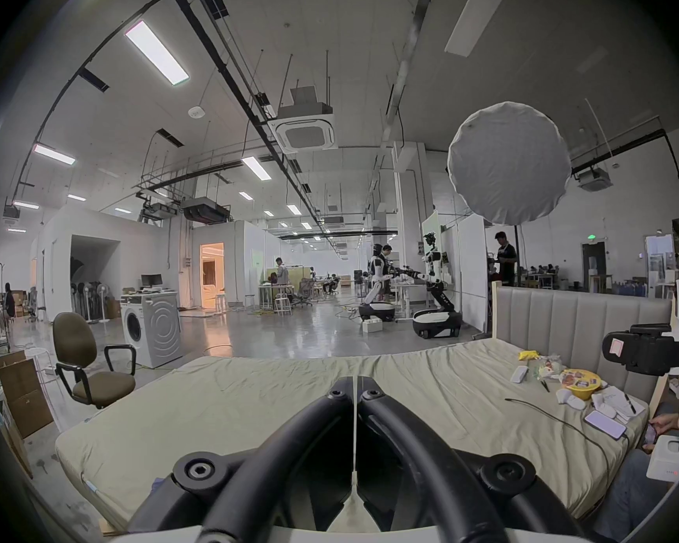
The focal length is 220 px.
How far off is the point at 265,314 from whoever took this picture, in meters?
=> 5.806 meters
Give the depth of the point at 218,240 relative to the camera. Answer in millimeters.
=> 7098 millimeters
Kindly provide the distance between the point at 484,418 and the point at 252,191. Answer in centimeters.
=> 889.2 centimeters
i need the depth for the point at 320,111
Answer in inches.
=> 110.6 inches
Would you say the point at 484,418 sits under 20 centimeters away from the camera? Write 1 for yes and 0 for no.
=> 0
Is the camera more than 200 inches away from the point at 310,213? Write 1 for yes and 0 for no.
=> 1
